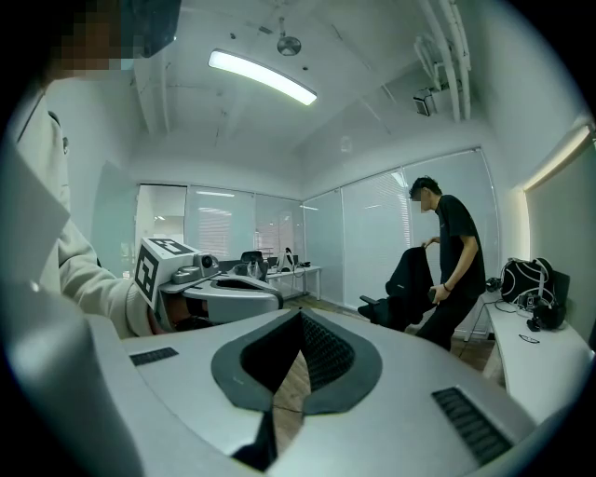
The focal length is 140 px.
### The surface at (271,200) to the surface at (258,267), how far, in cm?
around 152.3 centimeters

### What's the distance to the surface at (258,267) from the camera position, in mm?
around 1865 millimeters

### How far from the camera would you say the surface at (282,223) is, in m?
around 2.950 meters

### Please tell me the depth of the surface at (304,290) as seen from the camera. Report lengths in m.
around 3.226 meters

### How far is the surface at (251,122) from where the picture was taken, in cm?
around 206.8 centimeters

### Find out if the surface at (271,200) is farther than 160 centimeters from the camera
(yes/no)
yes

